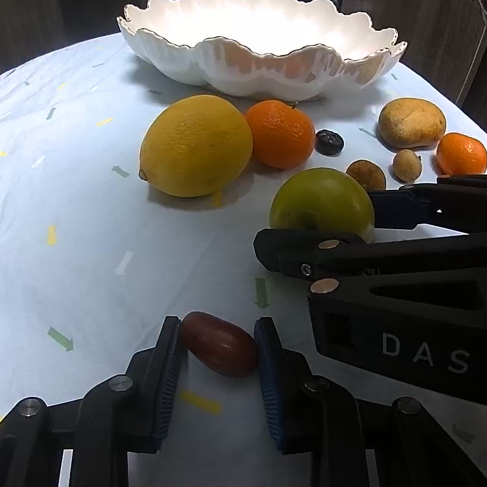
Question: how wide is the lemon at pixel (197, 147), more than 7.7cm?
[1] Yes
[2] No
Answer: [2] No

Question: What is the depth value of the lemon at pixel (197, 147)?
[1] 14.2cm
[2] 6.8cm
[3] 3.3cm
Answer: [1] 14.2cm

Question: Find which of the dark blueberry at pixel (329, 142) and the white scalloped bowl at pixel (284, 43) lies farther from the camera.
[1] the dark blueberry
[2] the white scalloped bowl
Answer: [2] the white scalloped bowl

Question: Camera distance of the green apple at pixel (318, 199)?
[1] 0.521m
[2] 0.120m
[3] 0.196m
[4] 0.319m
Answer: [2] 0.120m

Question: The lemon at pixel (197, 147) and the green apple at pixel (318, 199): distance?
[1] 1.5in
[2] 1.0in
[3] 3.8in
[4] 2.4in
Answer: [4] 2.4in

